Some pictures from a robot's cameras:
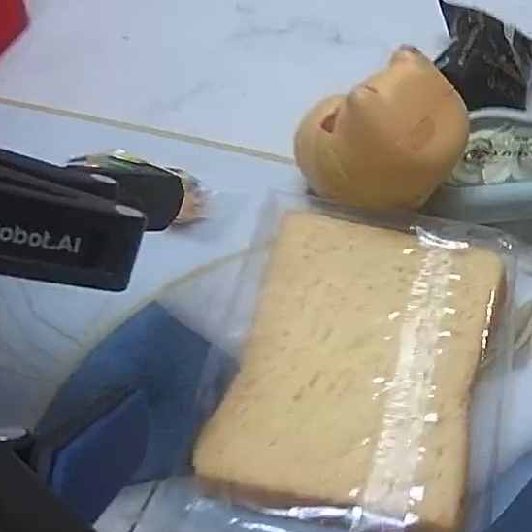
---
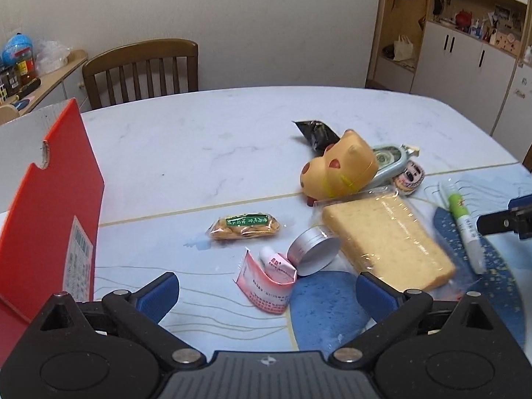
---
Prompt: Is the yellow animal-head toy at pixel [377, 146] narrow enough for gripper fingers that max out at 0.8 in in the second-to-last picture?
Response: No.

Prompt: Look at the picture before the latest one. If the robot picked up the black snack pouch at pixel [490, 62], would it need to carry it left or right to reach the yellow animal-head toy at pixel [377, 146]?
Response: Left.

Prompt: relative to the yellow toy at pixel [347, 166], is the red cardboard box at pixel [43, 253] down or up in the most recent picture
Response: Down.

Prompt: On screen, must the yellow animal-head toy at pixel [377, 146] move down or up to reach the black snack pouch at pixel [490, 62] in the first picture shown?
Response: Up.

